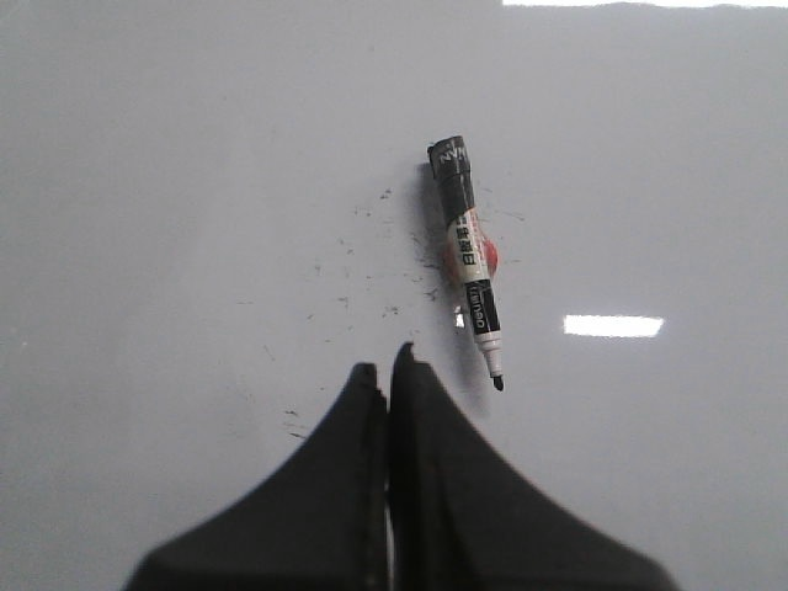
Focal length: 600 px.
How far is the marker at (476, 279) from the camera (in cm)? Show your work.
Actual size ≈ 13.7 cm
Opposite edges: (444, 140), (502, 389)
Apparent size = sqrt((502 - 444)^2 + (389 - 140)^2) = 256 px
Depth = focal length * actual size / apparent size = 600 * 13.7 / 256 = 32.1 cm
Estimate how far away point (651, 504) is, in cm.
32.4
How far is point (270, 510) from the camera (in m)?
0.068
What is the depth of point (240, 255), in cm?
34.9
